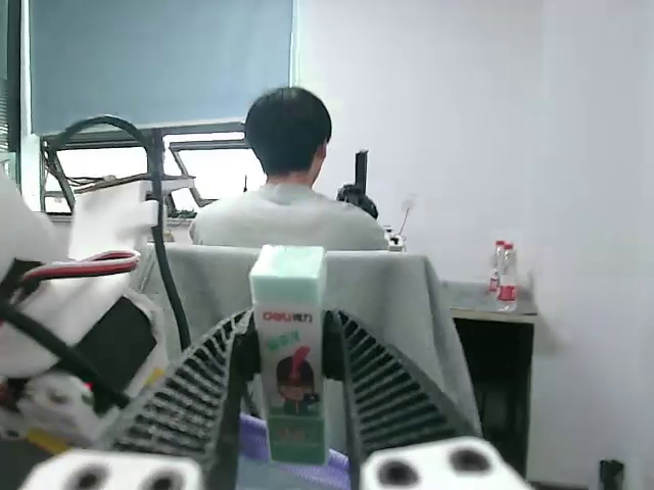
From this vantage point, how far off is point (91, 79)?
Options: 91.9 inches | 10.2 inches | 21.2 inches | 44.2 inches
91.9 inches
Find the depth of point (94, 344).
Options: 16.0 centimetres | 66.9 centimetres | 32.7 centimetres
16.0 centimetres
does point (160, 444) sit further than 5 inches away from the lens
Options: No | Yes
No
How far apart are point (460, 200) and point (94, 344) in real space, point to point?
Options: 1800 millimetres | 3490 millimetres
1800 millimetres
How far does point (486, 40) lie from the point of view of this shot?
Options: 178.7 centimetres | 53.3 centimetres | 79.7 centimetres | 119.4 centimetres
178.7 centimetres
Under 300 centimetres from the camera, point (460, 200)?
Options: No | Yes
Yes
